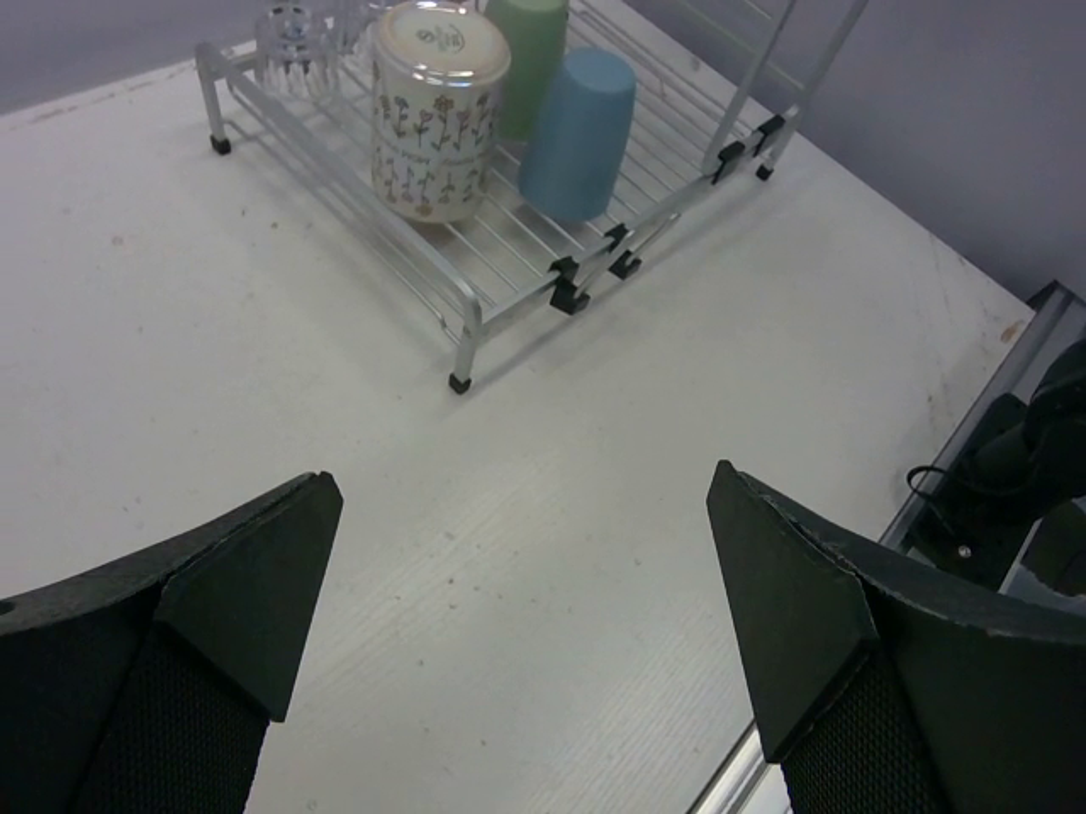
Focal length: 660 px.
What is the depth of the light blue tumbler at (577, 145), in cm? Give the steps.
True size ≈ 12.0 cm
Opposite edges: (554, 217), (608, 53)
Size in the image = sqrt((608 - 554)^2 + (217 - 53)^2) = 173 px
Distance = focal length * true size / size in the image = 660 * 12.0 / 173 = 45.8 cm
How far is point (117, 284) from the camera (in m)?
0.460
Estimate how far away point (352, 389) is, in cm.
46.0
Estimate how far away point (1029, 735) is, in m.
0.057
